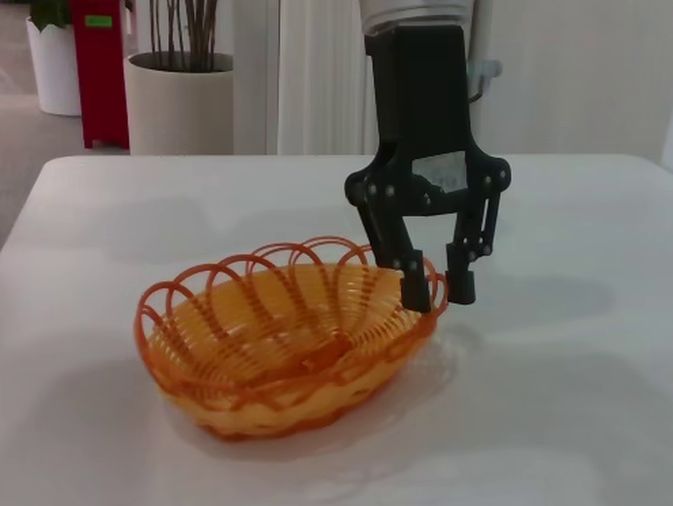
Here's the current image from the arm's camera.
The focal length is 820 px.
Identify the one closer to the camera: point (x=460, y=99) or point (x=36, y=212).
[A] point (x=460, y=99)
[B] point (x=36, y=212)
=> A
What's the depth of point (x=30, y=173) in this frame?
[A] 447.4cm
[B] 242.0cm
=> B
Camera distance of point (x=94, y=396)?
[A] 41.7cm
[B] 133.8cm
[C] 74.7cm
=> A
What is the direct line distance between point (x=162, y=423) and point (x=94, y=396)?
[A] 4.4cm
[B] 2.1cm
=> A
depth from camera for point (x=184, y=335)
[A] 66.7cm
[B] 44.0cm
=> B
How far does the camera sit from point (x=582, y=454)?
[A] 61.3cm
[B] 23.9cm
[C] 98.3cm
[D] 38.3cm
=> D
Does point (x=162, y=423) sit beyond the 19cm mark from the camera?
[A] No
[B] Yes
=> B
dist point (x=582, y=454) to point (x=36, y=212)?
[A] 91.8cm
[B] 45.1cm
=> B
